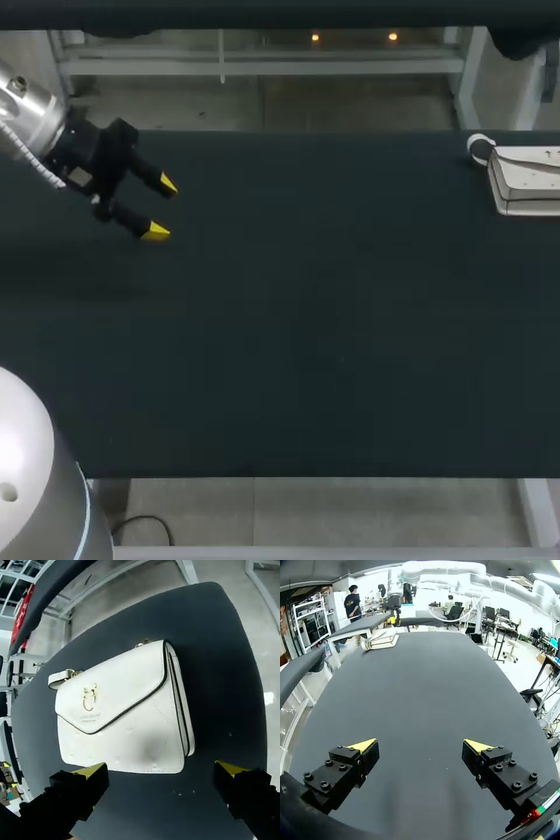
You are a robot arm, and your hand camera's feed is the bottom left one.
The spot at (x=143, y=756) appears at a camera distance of 5.2 inches.
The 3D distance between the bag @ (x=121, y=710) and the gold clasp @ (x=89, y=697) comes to 2.0 inches.
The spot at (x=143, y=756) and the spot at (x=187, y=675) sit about 4.3 inches from each other.
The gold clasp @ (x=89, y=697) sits 6.5 inches from the camera.
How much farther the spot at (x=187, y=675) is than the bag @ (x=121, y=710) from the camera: 1.3 inches.
